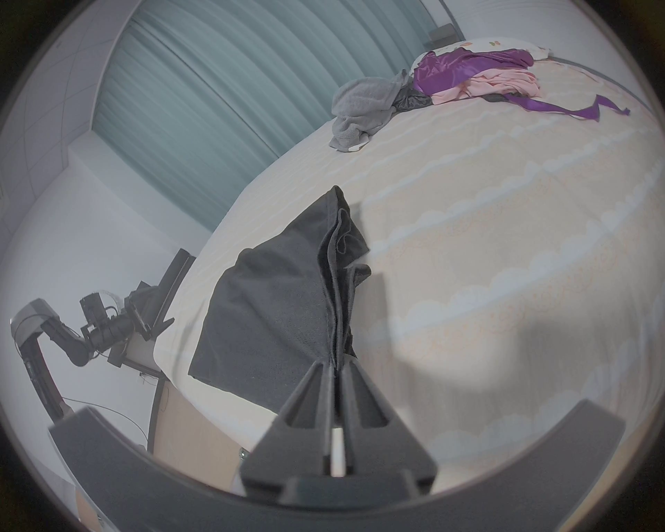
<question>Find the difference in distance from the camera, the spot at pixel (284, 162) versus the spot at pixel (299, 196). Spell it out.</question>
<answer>Forty-eight centimetres.</answer>
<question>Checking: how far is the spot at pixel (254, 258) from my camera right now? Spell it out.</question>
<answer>Twenty-four centimetres.</answer>
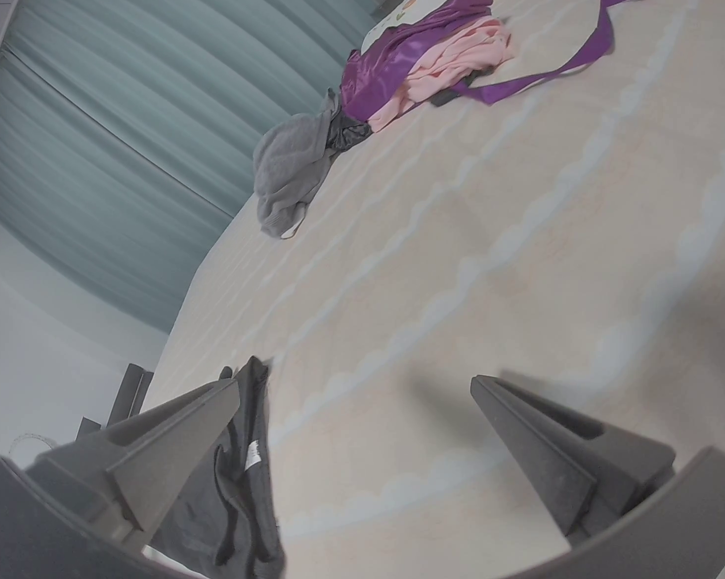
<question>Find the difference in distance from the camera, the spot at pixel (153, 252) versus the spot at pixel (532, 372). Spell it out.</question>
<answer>One hundred fifty centimetres.</answer>
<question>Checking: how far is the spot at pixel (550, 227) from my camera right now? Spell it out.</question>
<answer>Eleven centimetres.</answer>
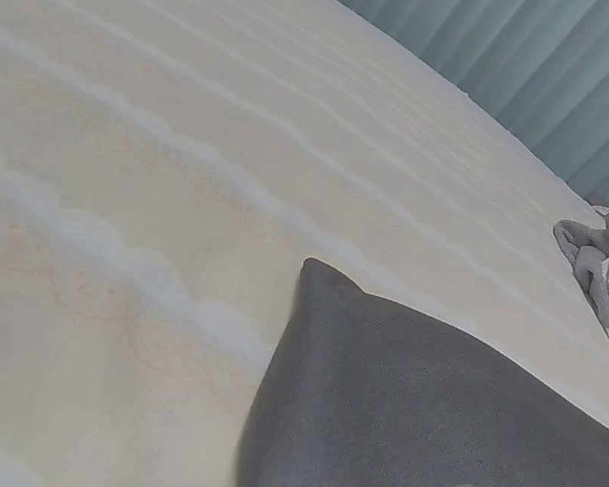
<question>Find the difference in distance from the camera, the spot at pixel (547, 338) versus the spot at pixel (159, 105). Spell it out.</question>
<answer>Four centimetres.</answer>
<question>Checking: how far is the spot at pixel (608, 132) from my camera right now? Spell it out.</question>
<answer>One hundred twenty-five centimetres.</answer>
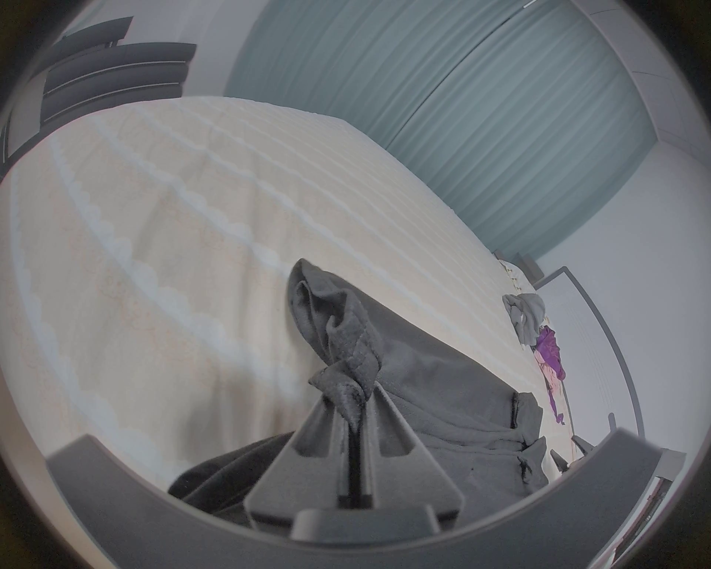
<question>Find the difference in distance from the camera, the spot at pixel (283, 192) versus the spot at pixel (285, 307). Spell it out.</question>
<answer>Seven centimetres.</answer>
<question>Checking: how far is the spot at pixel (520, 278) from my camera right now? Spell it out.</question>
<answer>One hundred nine centimetres.</answer>
